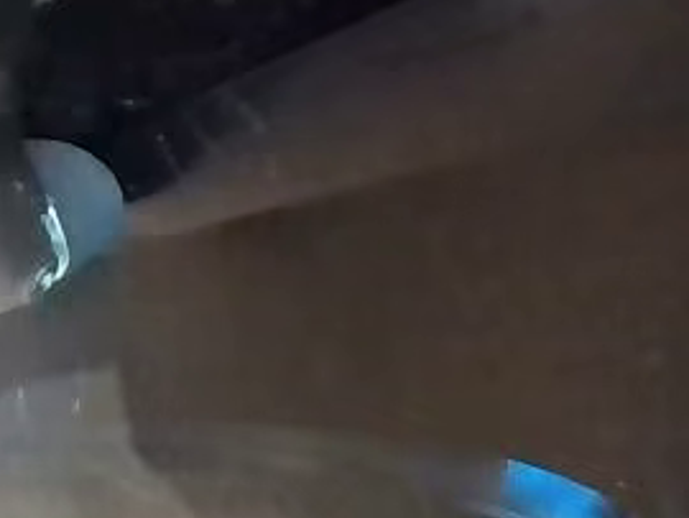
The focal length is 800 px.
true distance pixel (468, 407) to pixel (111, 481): 7.9 centimeters.
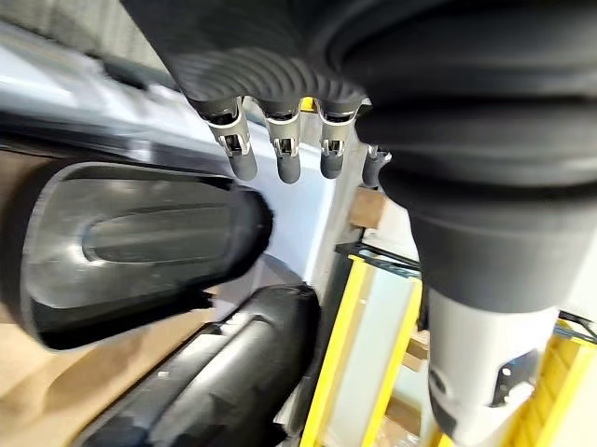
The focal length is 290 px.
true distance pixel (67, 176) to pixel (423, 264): 24.4 centimeters.
